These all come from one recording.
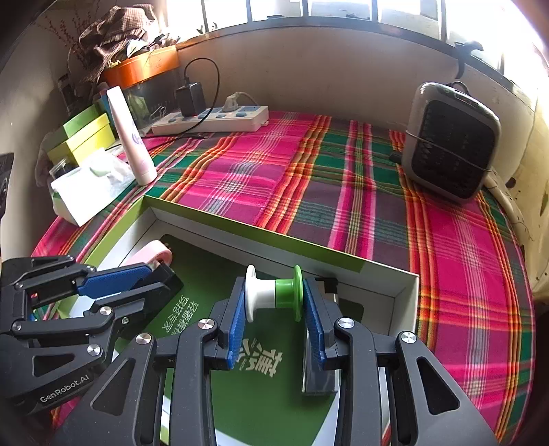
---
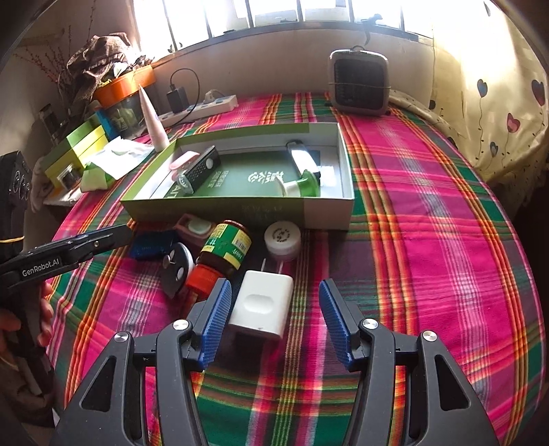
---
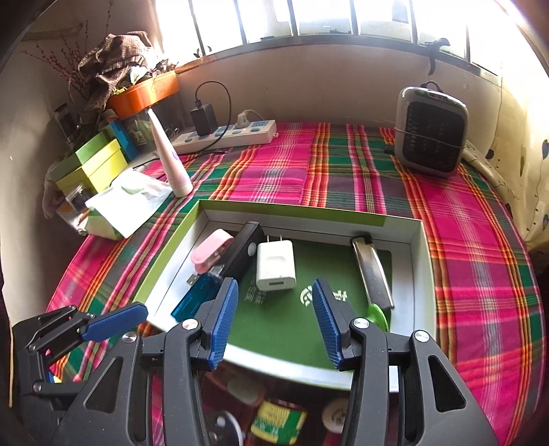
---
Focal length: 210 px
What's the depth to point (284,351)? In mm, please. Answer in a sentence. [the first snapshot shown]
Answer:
That's 119 mm.
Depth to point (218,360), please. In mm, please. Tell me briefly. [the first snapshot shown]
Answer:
65 mm.
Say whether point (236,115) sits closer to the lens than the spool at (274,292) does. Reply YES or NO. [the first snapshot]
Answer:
NO.
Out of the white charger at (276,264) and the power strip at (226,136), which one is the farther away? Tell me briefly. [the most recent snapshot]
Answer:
Looks like the power strip.
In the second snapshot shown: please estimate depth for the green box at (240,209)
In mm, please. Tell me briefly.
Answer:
171 mm from the camera.
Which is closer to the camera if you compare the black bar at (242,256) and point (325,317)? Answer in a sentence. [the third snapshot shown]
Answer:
Pretty sure it's point (325,317).
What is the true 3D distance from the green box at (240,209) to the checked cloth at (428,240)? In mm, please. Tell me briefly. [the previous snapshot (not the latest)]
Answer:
Approximately 168 mm.
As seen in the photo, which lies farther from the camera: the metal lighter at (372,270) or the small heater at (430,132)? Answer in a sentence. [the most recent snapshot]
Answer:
The small heater, it's more distant.
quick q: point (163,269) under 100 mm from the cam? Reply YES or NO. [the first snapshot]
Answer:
NO.
